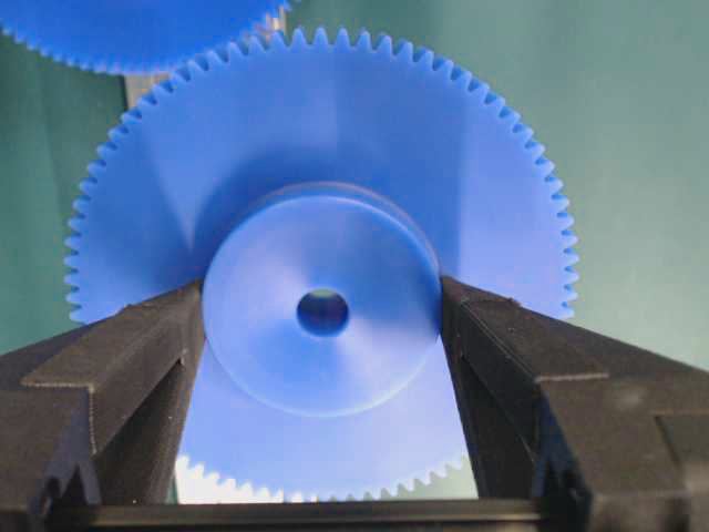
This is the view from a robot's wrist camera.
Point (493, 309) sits 5 in from the camera.
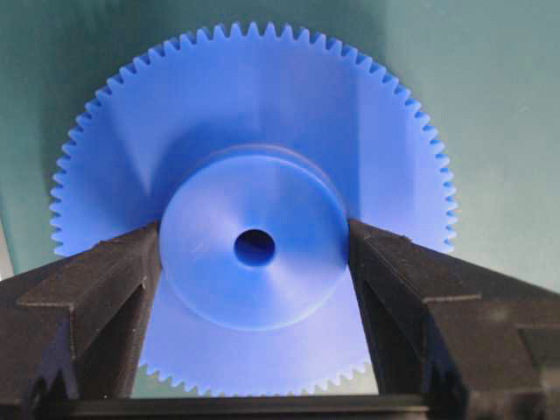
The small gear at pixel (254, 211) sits 6 in from the camera.
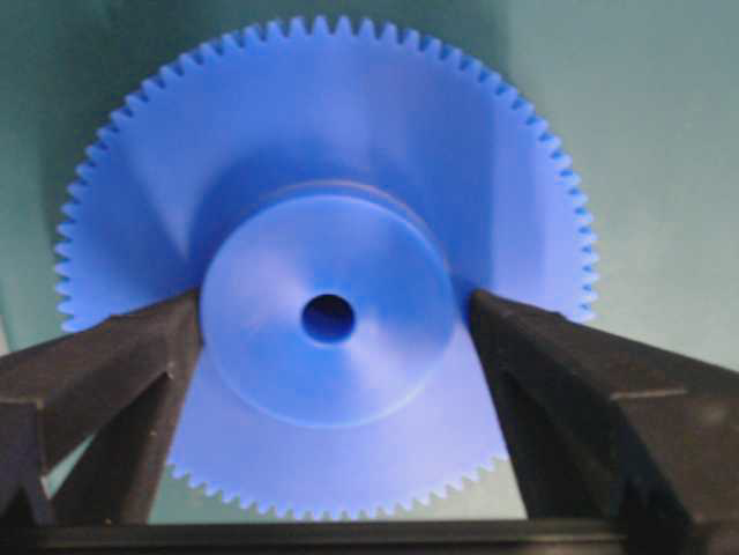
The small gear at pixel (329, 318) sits 7 in from the camera.
